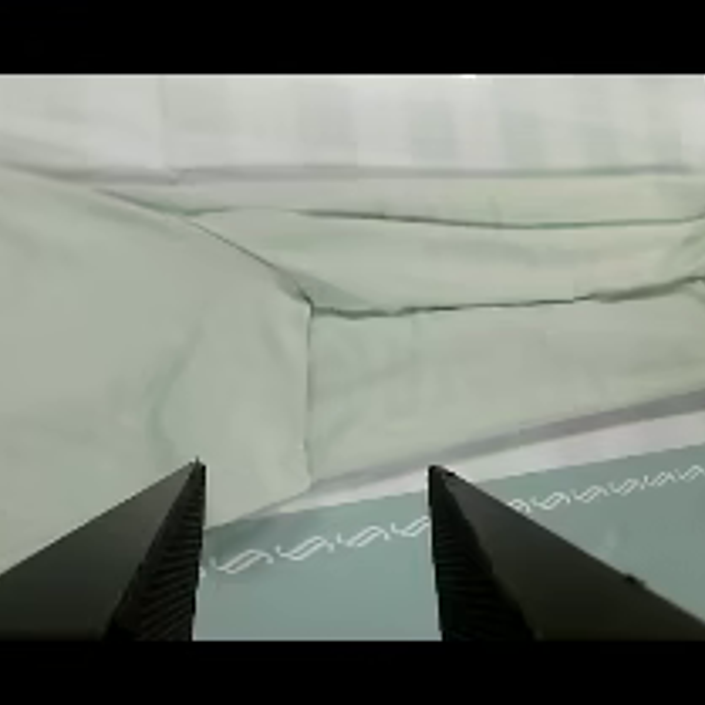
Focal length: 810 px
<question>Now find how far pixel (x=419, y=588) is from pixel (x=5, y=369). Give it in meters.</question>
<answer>I'd say 0.233m.</answer>
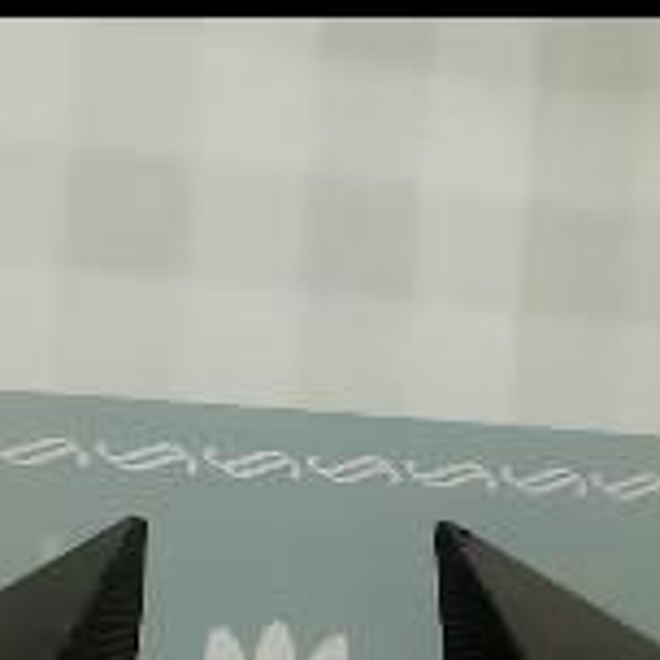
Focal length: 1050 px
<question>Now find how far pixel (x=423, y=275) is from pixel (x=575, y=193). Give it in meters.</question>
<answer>I'd say 0.062m.</answer>
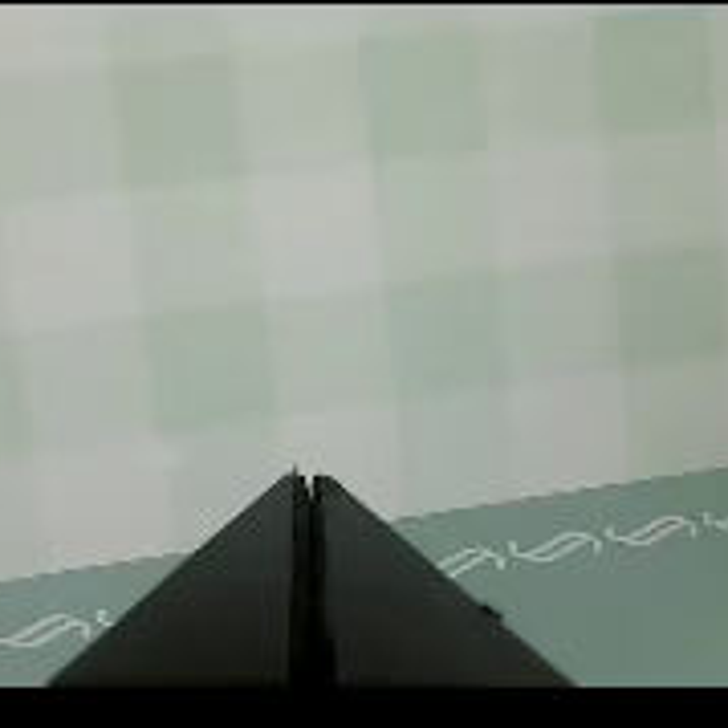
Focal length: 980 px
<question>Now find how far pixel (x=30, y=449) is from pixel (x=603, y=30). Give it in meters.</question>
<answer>I'd say 0.228m.</answer>
